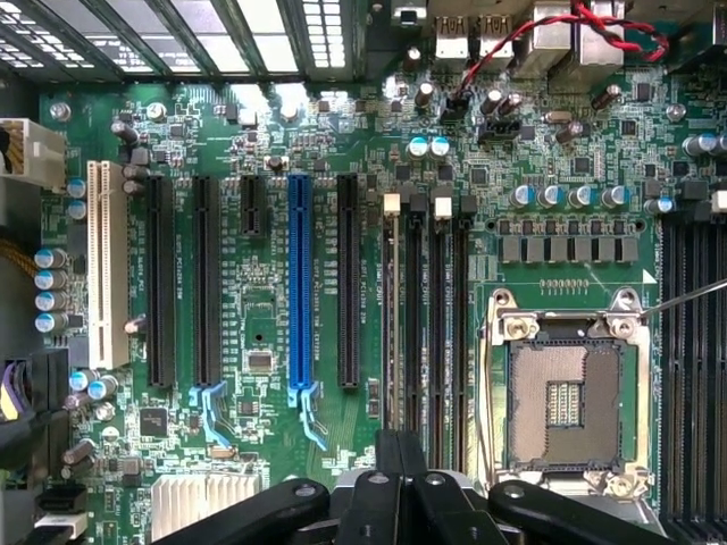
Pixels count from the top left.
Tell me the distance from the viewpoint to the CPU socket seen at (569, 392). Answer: Looking through the camera, the CPU socket seen at (569, 392) is about 20 cm away.
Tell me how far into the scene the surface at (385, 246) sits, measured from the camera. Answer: The surface at (385, 246) appears at a camera distance of 20 cm.
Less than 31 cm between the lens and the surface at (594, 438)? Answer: Yes
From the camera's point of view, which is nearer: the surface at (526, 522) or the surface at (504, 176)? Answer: In the comparison between the surface at (526, 522) and the surface at (504, 176), the closer to the camera is the surface at (526, 522).
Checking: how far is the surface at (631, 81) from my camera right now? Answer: The surface at (631, 81) sits 20 cm from the camera.
